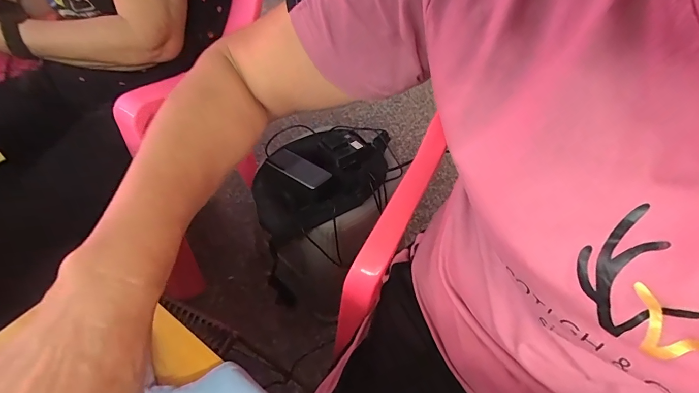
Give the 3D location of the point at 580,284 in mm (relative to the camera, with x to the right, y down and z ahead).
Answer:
(125, 48, 202)

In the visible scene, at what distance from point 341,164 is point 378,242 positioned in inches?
13.13

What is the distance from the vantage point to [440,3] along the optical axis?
199mm

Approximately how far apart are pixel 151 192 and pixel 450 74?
0.201m

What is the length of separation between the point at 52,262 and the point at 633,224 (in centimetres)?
84.0

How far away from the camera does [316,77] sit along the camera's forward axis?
11.09 inches

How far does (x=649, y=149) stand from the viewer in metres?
0.173

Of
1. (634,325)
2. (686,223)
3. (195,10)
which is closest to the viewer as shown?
(686,223)

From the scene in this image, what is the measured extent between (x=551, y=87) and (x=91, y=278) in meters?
0.261

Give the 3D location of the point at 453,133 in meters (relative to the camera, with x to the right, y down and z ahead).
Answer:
(0.062, -0.038, 0.224)

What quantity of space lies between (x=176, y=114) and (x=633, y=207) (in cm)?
30.1

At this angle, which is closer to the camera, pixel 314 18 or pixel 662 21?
pixel 662 21

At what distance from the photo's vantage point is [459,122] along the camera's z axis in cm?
21.8

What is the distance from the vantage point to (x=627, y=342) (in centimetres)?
20.2

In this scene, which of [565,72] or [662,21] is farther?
[565,72]

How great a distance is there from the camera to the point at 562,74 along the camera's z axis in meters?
0.178

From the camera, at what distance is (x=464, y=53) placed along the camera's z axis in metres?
0.203

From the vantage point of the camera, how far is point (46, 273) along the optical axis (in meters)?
0.679

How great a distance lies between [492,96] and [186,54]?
0.620m

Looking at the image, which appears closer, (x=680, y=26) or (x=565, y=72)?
(x=680, y=26)

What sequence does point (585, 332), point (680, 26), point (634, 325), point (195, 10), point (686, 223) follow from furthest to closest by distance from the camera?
point (195, 10)
point (585, 332)
point (634, 325)
point (686, 223)
point (680, 26)

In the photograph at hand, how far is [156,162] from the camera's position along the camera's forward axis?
0.854 ft

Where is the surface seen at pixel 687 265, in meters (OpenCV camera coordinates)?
(0.155, 0.032, 0.171)
